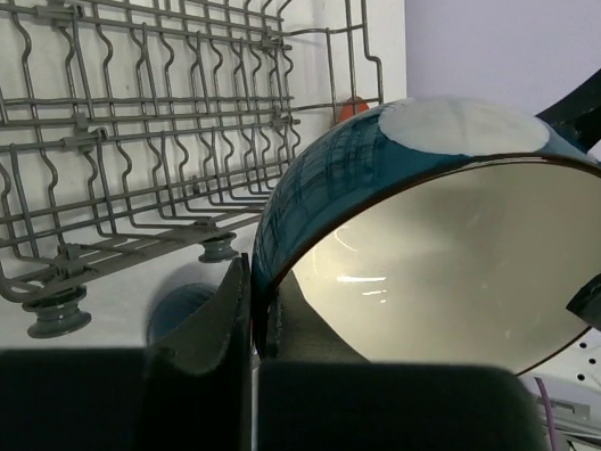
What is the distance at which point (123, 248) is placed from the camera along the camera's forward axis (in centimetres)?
26.1

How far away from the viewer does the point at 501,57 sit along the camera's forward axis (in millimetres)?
771

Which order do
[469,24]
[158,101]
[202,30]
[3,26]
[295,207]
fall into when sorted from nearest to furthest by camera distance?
[295,207]
[3,26]
[158,101]
[202,30]
[469,24]

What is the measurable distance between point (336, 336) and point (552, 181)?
0.302 feet

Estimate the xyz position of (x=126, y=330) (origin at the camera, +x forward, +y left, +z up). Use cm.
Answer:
(35.4, 14.0, -8.5)

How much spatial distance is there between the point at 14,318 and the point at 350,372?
0.32 meters

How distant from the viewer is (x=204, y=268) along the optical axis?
0.42 metres

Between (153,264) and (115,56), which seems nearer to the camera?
(115,56)

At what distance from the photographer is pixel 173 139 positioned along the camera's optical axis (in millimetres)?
377

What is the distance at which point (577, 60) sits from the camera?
2.346ft

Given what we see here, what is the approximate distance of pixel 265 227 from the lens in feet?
0.43

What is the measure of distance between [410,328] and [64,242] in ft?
0.79

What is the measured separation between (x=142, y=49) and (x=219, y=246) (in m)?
0.17

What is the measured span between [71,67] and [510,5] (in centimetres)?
72.9

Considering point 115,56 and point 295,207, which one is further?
point 115,56

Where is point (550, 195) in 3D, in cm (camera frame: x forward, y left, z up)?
(14.0, -7.8, 0.9)

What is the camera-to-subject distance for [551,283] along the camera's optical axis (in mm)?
159

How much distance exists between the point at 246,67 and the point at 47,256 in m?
0.27

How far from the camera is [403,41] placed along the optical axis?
793 millimetres

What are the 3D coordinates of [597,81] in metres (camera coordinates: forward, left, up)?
(0.203, -0.134, 0.065)

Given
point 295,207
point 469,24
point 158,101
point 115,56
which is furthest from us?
point 469,24

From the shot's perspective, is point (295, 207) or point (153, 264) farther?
point (153, 264)

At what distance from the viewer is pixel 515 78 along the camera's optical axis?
767 millimetres
